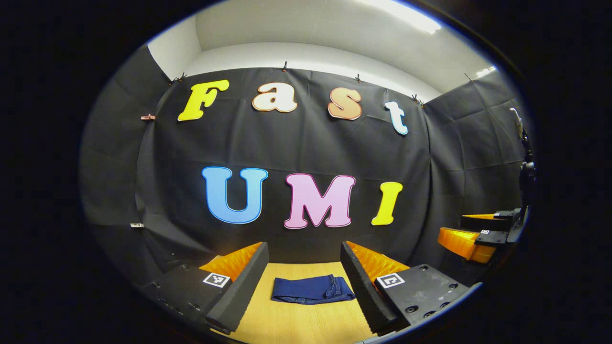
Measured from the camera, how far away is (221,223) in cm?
68.0

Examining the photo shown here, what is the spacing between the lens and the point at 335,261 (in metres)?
0.847

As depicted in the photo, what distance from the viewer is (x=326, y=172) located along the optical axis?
2.504ft

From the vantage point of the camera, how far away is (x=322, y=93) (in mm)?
761

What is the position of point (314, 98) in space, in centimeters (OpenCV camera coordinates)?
(3.0, -47.7, 75.6)

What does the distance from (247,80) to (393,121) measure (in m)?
0.932

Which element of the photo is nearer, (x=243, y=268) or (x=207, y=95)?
(x=243, y=268)

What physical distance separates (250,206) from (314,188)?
0.331 meters

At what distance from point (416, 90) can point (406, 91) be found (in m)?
0.216

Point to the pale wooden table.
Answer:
(306, 322)

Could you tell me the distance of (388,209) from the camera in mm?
851

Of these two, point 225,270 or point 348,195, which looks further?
point 348,195

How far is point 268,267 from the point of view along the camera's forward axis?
747 millimetres

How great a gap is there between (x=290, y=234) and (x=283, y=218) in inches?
4.64

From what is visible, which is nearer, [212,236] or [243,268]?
[243,268]

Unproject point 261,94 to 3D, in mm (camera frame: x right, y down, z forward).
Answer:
(-254, -490, 695)

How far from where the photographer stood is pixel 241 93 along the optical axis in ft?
2.201

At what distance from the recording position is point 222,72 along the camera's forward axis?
637mm
